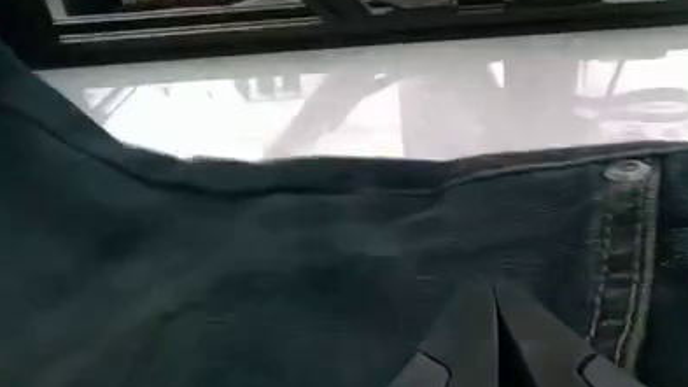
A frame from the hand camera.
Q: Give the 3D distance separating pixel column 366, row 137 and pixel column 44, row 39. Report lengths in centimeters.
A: 28.0
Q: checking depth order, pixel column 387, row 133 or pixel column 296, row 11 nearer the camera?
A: pixel column 387, row 133
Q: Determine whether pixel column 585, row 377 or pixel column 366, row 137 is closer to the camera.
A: pixel column 585, row 377
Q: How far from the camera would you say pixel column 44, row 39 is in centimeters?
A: 43.9
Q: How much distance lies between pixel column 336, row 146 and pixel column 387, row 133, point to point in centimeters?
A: 2.6
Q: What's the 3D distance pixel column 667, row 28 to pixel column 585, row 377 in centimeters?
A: 38.5
